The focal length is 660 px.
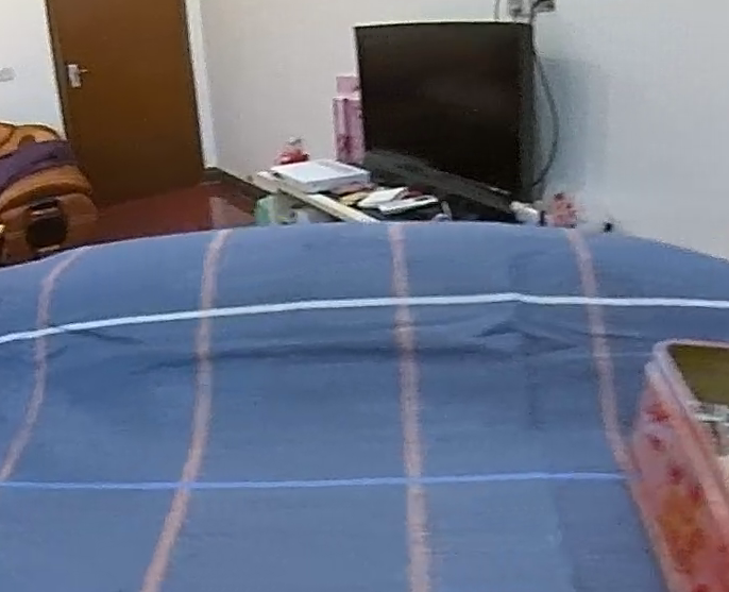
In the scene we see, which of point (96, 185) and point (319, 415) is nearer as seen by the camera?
point (319, 415)

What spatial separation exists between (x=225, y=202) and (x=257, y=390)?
3774mm

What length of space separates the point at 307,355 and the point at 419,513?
3.67 inches

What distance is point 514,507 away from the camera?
22.4 cm

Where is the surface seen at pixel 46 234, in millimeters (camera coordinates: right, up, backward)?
(-1527, 376, -2926)

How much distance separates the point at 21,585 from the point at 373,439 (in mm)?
150

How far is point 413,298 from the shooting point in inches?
11.64

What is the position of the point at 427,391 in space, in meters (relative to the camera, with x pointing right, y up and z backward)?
(0.027, -0.041, -0.276)

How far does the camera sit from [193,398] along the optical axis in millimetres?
282

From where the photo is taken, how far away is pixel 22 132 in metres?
3.340

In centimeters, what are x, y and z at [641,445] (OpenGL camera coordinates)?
(11.3, -5.5, -24.2)

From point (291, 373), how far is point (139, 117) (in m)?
4.224

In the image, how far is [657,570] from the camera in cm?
19.3

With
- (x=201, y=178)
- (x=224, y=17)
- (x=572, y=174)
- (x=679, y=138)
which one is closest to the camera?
(x=679, y=138)

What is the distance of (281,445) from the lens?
26.0 cm

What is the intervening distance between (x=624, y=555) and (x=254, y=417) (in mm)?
160

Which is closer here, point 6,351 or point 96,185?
point 6,351

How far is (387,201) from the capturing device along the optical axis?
1.865 meters

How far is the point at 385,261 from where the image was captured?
0.308m

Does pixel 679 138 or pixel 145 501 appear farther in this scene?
pixel 679 138

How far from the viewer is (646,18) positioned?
1253 millimetres

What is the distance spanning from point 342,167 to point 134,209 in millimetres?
2259

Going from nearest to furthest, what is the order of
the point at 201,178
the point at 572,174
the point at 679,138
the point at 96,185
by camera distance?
the point at 679,138, the point at 572,174, the point at 96,185, the point at 201,178
